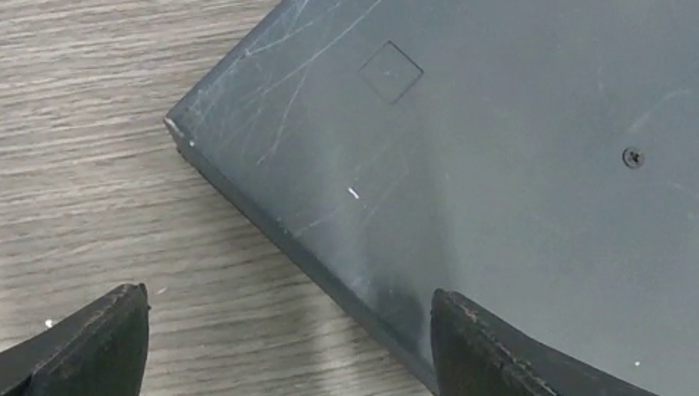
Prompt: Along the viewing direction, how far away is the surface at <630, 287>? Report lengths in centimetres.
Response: 17.1 centimetres.

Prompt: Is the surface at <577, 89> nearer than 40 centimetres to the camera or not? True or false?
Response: True.

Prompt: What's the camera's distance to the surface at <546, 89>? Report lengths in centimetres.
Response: 17.8 centimetres.

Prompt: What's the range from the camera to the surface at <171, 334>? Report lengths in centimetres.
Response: 19.5 centimetres.

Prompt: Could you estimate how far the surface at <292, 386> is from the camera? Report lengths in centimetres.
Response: 19.7 centimetres.

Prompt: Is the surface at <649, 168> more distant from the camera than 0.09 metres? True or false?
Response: True.

